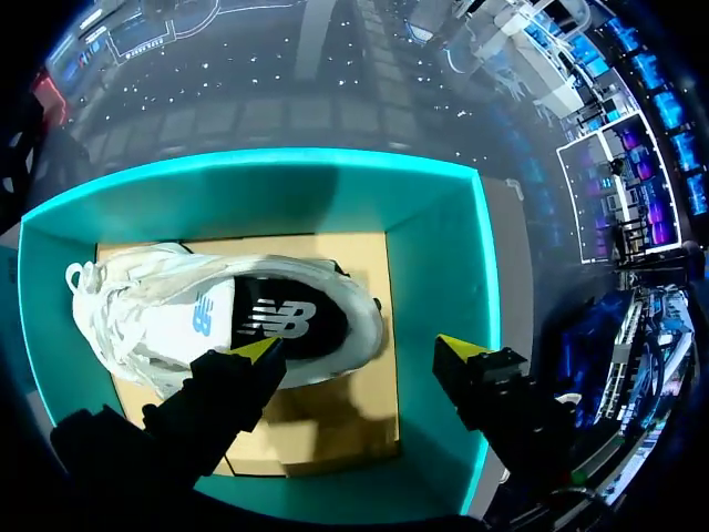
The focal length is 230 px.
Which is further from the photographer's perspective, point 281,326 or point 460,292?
point 281,326

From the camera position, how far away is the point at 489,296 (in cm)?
11.2

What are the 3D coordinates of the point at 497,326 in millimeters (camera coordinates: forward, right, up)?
(111, 78, -40)

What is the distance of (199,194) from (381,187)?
0.330ft

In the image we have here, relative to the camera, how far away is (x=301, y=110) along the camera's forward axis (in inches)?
9.63

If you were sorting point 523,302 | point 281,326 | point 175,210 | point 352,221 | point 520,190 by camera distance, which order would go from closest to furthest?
point 175,210
point 281,326
point 352,221
point 523,302
point 520,190

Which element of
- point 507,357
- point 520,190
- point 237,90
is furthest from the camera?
point 520,190

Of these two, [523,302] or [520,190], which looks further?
[520,190]

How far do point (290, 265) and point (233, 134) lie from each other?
0.203 meters

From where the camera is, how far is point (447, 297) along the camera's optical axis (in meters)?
0.149

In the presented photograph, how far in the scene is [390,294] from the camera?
0.779 feet

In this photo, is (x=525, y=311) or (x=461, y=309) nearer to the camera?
(x=461, y=309)

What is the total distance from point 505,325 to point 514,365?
0.284 metres

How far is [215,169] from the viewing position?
0.272 ft

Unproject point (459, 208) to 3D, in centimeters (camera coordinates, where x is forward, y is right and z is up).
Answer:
(13.2, 6.0, 2.8)

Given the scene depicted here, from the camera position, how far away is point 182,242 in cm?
18.3

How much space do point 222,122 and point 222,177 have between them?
202 millimetres

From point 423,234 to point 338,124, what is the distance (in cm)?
18.3

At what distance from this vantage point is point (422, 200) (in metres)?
0.149

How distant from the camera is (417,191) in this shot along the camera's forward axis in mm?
133

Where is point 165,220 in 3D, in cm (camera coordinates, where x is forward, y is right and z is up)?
(12.4, -13.9, 2.5)

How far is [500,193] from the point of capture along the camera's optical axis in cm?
31.6
